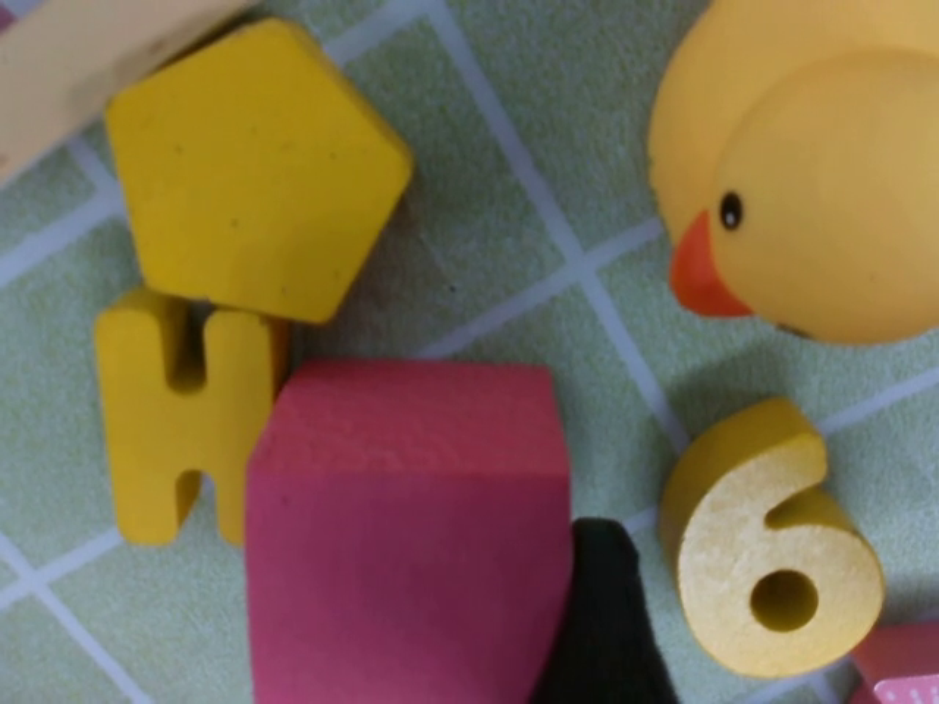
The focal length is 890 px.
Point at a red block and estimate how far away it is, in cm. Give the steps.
Location: (413, 530)
Opposite edges: (245, 532), (571, 532)
Span in pixels = 571 − 245 = 326 px
Real span ≈ 3.3 cm
Depth = focal length × real span ÷ span in pixels = 890 × 3.3 ÷ 326 = 9.0 cm
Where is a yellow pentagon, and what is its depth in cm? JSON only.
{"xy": [251, 163], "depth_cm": 10.1}
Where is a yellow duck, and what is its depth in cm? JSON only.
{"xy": [807, 163], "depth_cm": 7.8}
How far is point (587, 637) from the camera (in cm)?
8.2
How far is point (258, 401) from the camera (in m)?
0.11
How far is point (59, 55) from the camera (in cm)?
10.6
